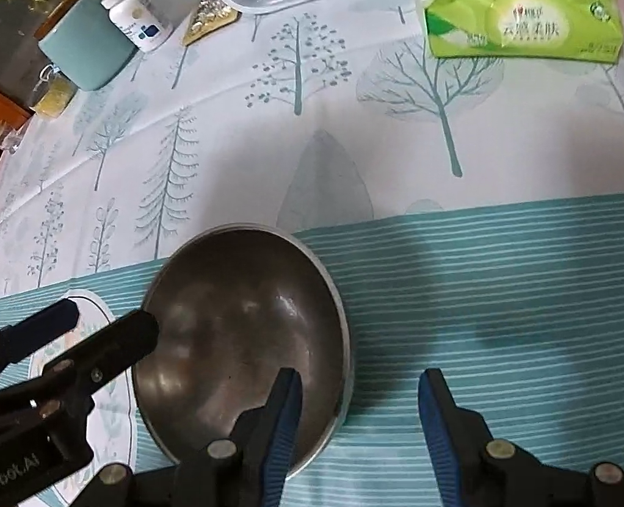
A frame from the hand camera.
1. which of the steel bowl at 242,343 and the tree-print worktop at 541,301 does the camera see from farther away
The steel bowl
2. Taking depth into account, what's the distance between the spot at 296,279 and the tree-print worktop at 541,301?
11.5 cm
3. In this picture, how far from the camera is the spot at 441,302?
16.9 cm
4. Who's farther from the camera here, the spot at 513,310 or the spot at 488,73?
The spot at 488,73
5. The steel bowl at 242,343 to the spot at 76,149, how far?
38.0 cm
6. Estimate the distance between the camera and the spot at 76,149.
38.7 cm
